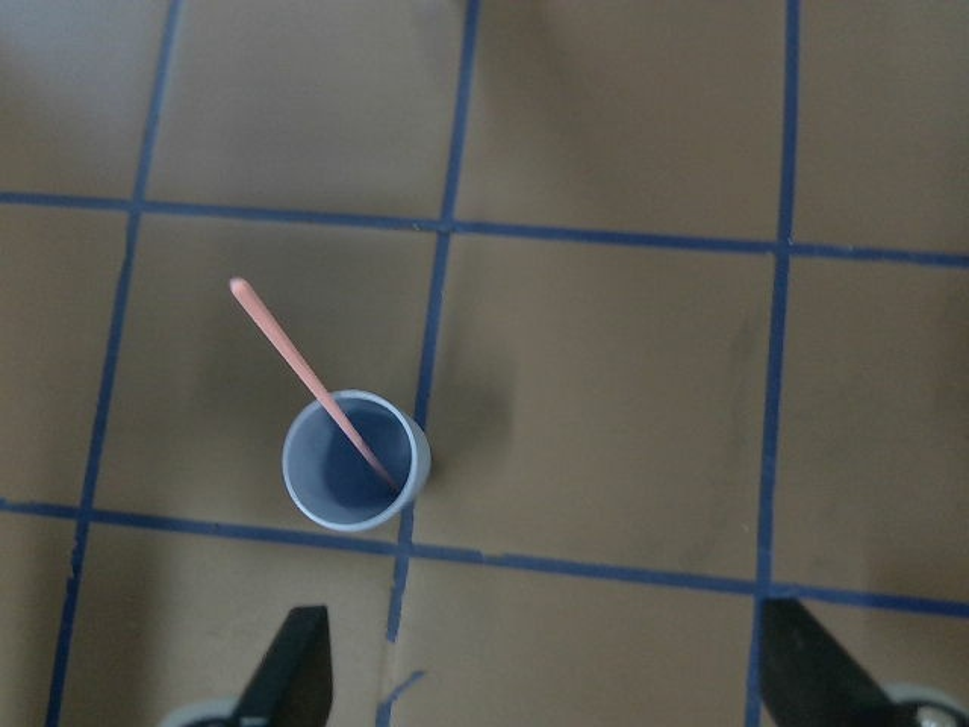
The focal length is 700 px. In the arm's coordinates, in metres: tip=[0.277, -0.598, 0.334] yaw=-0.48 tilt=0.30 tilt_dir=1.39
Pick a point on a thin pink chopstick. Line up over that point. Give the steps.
Thin pink chopstick: pixel (308, 374)
Where the gripper would land: (553, 540)
Error right in the picture ≈ -0.120 m
Error up in the picture ≈ 0.093 m
Picture right, in the arm's axes = (cos(yaw), sin(yaw)) = (cos(-0.48), sin(-0.48)) = (0.887, -0.462)
Picture up, in the arm's axes = (-sin(yaw), cos(yaw)) = (0.462, 0.887)
Move = error right * picture right + error up * picture up = -0.120 * (0.887, -0.462) + 0.093 * (0.462, 0.887) = (-0.063, 0.138) m
Goal = tip + move = (0.277, -0.598) + (-0.063, 0.138) = (0.214, -0.460) m
Length of the move = sqrt((-0.063)^2 + 0.138^2) = 0.152 m
Lined up already (within 0.02 m)? 0.152 >= 0.02, so no
